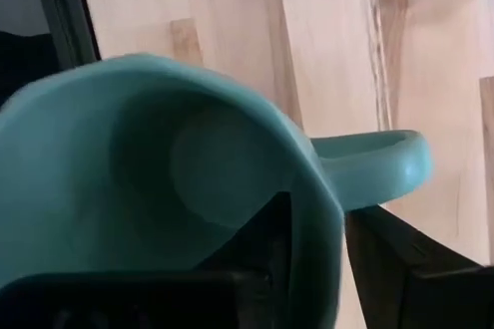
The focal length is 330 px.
(1) If the image were flipped horizontally, which would be further left, the green mug located at (136, 155) or the handle located at (377, 163)?
Solution: the handle
(2) If the green mug located at (136, 155) and the handle located at (377, 163) swapped places, which one would move leftward in the picture, the green mug located at (136, 155) or the handle located at (377, 163)?
Solution: the handle
(3) If the two objects were slid sideways until they lined up along the camera's line of sight, which would be blocked from view, the green mug located at (136, 155) or the handle located at (377, 163)?
Solution: the green mug
(4) If the green mug located at (136, 155) were picked up and set down right beside the handle located at (377, 163), would it have moved mostly toward the camera or away from the camera?
Solution: toward the camera
